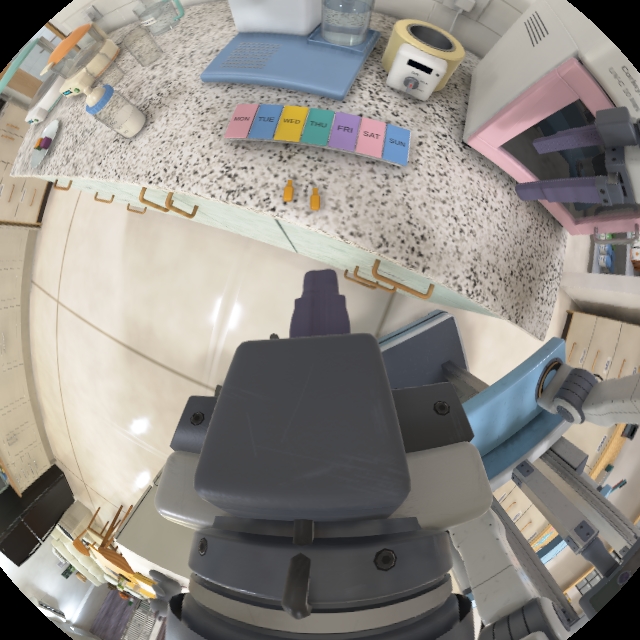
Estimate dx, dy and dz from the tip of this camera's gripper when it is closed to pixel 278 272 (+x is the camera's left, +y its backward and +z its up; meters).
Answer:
(0.209, -1.027, 0.211)

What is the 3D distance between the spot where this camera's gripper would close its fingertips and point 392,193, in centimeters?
24.3

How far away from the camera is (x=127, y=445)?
4.507 feet

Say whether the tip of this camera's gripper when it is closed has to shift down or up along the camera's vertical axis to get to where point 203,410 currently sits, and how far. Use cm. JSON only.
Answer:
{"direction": "down", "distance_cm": 5.3}

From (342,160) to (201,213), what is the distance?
572mm

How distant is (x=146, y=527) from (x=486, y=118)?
1.349 m

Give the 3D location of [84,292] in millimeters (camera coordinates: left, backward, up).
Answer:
(1704, -1166, 199)

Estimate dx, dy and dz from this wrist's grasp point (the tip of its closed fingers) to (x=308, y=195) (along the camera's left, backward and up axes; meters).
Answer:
(0.017, -0.148, 0.150)

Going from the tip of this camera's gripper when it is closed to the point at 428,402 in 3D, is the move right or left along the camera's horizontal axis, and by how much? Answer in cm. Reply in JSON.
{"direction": "right", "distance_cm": 2.8}

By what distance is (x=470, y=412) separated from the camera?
41.7 centimetres

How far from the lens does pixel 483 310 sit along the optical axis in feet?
1.689

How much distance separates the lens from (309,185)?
0.312 m

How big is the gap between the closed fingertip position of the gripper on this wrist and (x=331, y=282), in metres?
0.024

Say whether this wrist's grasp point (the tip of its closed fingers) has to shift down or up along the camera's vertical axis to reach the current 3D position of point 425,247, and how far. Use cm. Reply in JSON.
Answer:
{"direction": "up", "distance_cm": 8.1}

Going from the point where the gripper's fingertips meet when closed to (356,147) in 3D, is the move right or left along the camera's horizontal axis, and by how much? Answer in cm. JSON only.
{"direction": "right", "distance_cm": 5.0}

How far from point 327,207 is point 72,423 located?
293.4 cm

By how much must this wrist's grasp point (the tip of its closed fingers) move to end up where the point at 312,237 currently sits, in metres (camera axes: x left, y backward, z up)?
(0.018, -0.358, 0.158)

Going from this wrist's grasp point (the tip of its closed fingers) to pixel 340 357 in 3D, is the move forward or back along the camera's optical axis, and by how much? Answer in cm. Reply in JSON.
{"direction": "back", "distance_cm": 12.1}

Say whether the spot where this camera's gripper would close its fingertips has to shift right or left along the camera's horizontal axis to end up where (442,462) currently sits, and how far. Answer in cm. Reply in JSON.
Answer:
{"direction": "right", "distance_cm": 2.6}

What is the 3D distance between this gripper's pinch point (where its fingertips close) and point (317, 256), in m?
0.775
